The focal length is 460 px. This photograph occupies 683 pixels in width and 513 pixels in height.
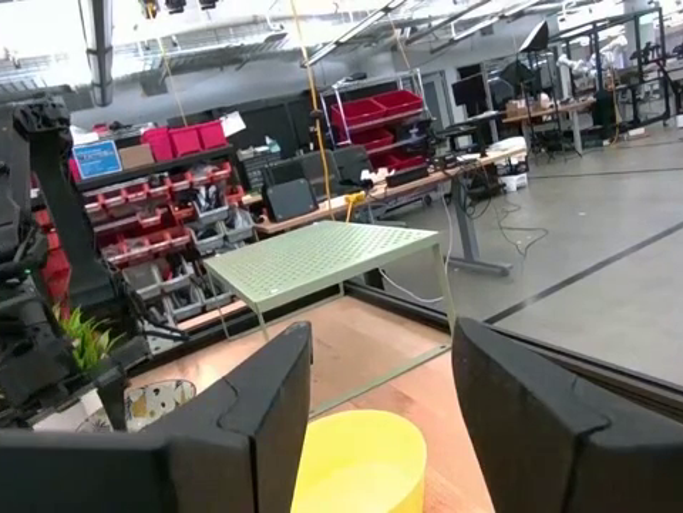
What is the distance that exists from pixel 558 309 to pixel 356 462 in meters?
2.104

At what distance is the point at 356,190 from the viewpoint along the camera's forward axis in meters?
2.551

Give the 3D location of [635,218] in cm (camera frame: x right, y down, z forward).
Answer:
(194.4, -24.9, 307.0)

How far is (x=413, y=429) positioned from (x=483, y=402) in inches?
10.59

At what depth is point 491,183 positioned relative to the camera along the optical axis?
408.8 centimetres

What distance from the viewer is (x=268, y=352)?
0.280 feet

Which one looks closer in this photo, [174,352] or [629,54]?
[174,352]

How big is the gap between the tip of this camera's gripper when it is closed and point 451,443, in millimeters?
313

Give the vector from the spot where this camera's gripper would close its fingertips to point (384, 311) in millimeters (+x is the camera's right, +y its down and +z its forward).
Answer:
(55, 63, 579)

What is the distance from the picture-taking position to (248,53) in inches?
171.53

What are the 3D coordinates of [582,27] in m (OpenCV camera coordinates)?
(2.294, -2.174, 4.400)

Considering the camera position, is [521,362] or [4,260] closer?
[521,362]

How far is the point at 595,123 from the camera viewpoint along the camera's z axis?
4647 mm

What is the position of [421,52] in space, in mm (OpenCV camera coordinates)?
(798, -2035, 4605)

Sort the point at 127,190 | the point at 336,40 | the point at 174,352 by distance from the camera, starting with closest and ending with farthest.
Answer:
the point at 174,352, the point at 127,190, the point at 336,40

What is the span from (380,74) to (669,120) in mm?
2832

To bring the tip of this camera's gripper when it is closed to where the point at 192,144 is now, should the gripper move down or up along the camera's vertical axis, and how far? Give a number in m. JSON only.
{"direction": "up", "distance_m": 0.549}

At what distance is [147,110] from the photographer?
424.7 cm

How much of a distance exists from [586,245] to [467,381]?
3.118 meters

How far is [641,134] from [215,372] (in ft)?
18.227

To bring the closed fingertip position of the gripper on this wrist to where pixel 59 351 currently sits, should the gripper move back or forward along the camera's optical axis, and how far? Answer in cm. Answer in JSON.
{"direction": "forward", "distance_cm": 27.9}

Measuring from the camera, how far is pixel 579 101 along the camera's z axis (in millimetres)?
4467

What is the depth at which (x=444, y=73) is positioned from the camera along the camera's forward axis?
4.645 meters

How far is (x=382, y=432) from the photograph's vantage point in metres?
0.361

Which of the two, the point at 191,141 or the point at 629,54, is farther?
the point at 629,54

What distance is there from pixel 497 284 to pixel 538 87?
9.203ft

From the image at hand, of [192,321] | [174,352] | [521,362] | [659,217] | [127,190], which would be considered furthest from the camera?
[659,217]
